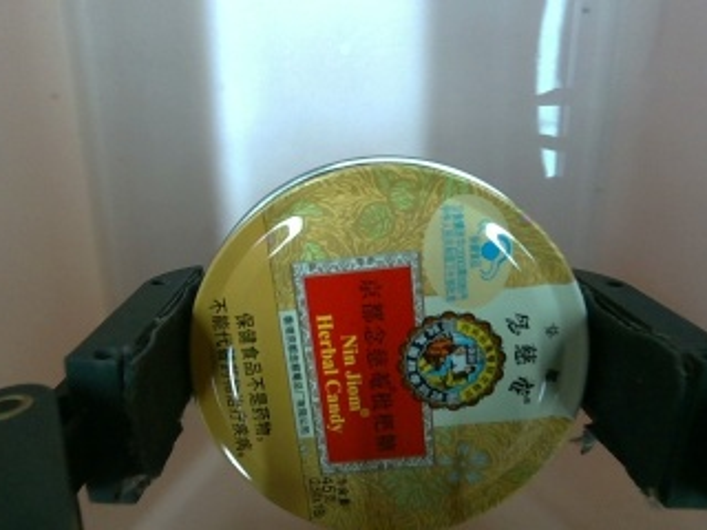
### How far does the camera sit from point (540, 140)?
about 13.2 cm

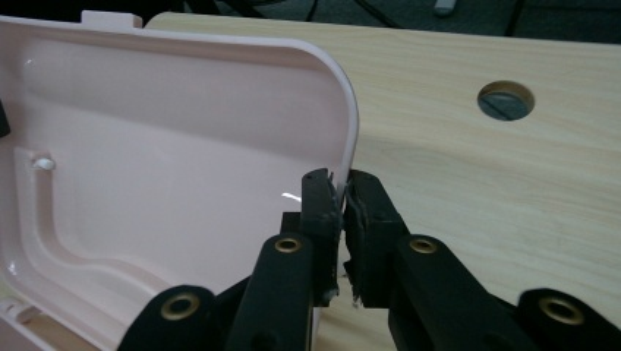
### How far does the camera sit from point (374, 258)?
about 7.6 cm

